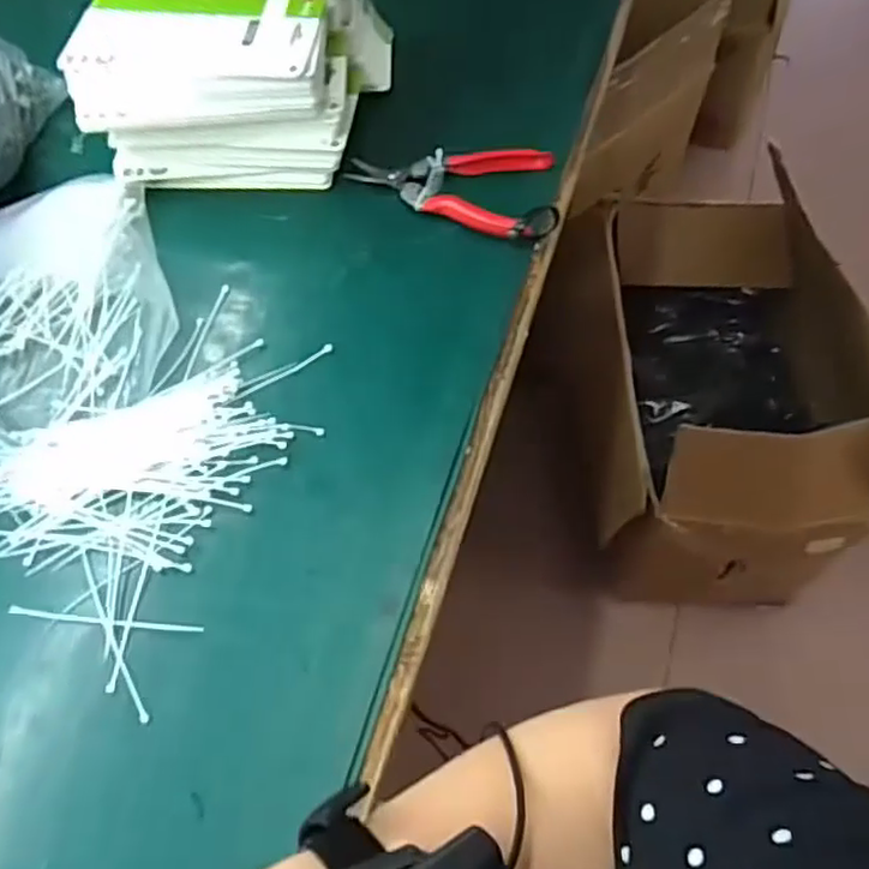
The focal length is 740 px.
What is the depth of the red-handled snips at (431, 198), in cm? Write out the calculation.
Endpoints: (349, 162), (554, 165)
True span ≈ 16.4 cm
Apparent span = √((554 - 349)² + (165 - 162)²) = 205 px
Distance from the camera = focal length × true span / apparent span = 740 × 16.4 / 205 = 59.2 cm
